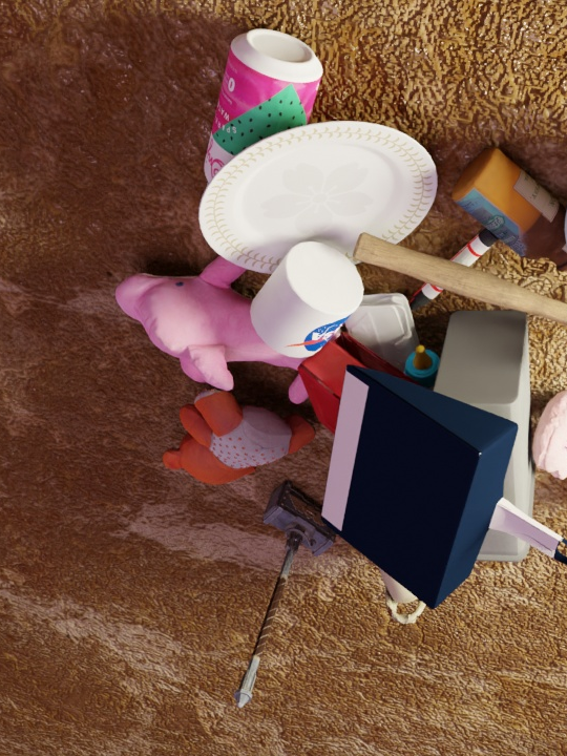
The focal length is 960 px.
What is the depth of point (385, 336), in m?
1.10
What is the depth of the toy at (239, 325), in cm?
110.2
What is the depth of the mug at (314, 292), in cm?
104.2
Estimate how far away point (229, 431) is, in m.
1.17
